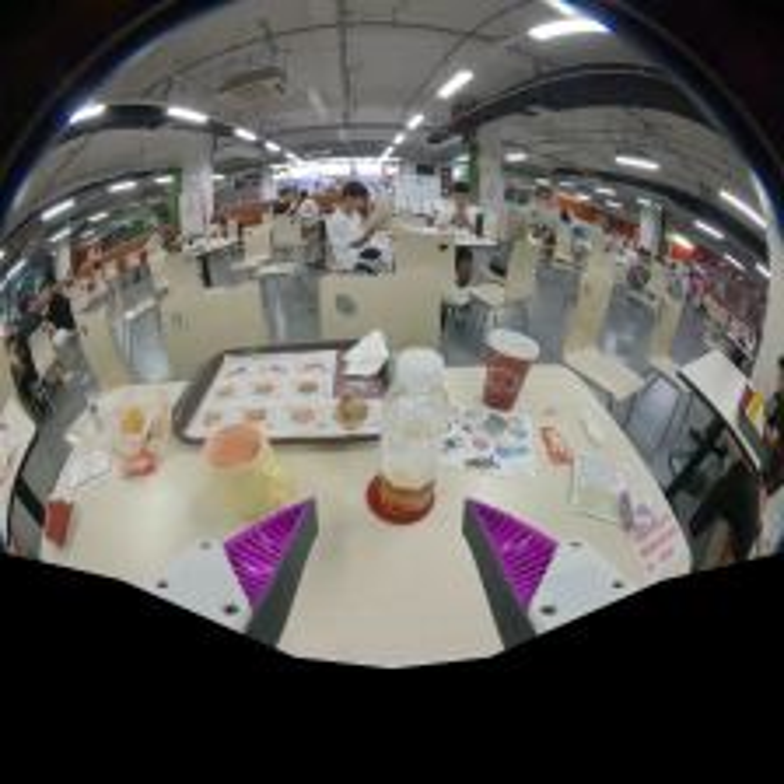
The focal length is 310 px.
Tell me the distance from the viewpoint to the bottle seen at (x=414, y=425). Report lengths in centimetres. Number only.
26.5

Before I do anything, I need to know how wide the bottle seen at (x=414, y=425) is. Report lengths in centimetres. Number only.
5.9

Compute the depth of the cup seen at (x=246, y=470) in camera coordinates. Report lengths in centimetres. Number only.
30.4

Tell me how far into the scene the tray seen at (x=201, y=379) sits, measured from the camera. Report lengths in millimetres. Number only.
543

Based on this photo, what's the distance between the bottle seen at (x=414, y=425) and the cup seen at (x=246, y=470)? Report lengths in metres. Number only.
0.194

